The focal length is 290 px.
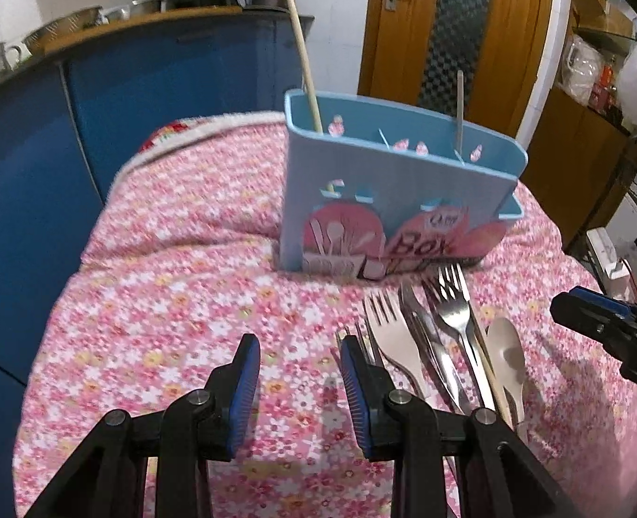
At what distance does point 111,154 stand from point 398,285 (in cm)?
55.7

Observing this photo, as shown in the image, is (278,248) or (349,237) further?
(278,248)

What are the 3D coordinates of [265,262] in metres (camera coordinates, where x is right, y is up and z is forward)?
(-0.045, -0.003, 0.240)

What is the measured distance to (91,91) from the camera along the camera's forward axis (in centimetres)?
31.8

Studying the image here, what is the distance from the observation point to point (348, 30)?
1074 millimetres

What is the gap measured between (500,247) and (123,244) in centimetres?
39.1

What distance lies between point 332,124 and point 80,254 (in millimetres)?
527

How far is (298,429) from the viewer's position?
0.443 feet

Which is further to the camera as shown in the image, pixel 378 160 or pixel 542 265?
pixel 542 265

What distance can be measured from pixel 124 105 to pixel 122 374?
52.7 centimetres

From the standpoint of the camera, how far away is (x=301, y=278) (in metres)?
0.207

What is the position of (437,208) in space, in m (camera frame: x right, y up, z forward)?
(0.073, 0.031, 0.165)

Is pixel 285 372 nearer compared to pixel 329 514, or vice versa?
pixel 329 514

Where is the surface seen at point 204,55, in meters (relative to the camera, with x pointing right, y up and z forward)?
(-0.285, 0.533, 0.569)

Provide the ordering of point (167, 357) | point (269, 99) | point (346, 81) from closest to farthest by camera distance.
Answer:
point (167, 357) < point (269, 99) < point (346, 81)

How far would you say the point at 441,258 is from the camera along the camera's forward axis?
0.215 metres

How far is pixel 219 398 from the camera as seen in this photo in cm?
7.6

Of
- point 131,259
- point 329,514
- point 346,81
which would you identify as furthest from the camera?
point 346,81

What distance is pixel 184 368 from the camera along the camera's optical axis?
15.2 centimetres

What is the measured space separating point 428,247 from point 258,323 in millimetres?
128

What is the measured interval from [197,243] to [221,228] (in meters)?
0.026

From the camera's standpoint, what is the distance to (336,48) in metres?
1.158

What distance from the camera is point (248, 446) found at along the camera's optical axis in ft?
0.413
